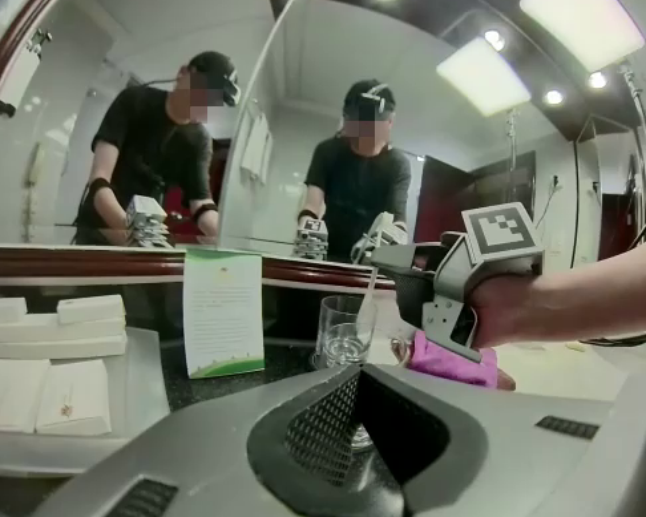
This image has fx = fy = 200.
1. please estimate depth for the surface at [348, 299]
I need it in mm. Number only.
293
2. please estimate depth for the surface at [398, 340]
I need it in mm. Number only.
329
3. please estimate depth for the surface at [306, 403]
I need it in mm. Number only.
67
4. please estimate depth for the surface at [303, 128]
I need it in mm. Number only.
1624
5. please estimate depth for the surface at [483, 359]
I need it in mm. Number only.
227
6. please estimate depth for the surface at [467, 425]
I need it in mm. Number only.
40
